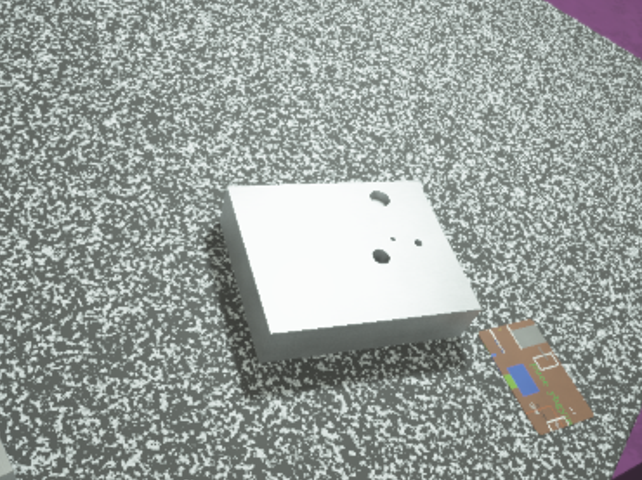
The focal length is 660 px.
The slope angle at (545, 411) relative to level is 0°.
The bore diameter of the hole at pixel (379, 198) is 1.6 centimetres.
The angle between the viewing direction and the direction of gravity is 43°.
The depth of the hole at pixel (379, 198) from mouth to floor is 0.8 centimetres.
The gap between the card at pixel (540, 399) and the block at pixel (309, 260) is 1.6 centimetres.
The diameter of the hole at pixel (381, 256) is 1.4 centimetres.
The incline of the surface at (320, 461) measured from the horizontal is 0°.
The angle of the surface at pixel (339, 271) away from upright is 90°.
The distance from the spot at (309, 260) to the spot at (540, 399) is 19.4 centimetres.
